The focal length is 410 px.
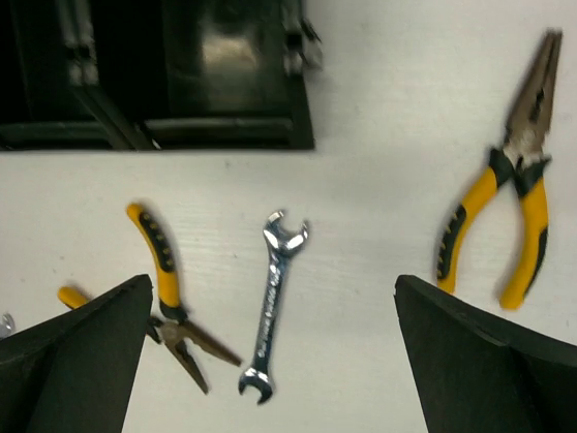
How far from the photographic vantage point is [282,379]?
31.3 cm

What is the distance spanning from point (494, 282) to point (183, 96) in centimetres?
24.4

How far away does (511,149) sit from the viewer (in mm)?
241

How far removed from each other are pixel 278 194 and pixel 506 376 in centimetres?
21.8

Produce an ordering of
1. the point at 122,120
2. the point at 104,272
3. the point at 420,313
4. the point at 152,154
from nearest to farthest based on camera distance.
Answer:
the point at 420,313 → the point at 122,120 → the point at 152,154 → the point at 104,272

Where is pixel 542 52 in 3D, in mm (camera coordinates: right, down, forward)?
(145, -94, 236)

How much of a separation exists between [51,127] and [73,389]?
0.227 m

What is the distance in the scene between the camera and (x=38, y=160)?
1.052ft

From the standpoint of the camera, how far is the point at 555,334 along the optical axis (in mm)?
266

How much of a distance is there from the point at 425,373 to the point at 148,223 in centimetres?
23.5

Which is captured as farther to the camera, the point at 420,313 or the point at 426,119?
the point at 426,119

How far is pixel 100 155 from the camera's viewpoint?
0.309 metres

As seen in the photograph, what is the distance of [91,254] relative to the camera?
0.327 m

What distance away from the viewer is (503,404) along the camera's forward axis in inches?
3.17

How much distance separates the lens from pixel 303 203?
0.932ft

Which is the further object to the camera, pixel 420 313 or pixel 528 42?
pixel 528 42

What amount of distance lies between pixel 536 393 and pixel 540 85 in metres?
0.220

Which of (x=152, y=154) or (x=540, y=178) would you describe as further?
(x=152, y=154)

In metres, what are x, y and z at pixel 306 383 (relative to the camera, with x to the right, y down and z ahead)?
(0.014, 0.129, 0.310)

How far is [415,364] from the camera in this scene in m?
0.130

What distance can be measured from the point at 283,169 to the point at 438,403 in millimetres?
196

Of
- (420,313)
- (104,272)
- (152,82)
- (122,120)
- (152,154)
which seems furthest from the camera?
(104,272)

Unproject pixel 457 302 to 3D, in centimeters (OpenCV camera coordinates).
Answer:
(4.7, 2.4, 11.4)
